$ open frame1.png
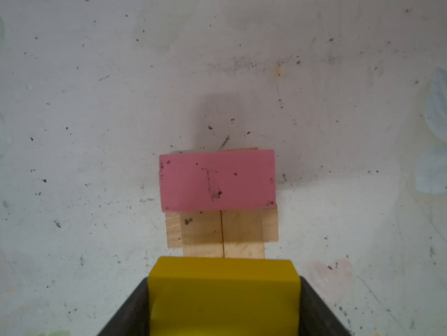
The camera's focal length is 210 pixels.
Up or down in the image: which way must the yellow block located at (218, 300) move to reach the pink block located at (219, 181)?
up
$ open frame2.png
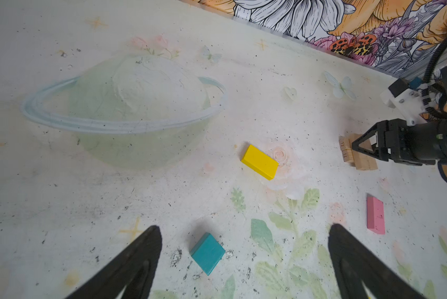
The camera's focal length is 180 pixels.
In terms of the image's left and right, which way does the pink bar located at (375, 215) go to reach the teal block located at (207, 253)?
left
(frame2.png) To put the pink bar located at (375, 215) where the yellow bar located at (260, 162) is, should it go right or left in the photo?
left
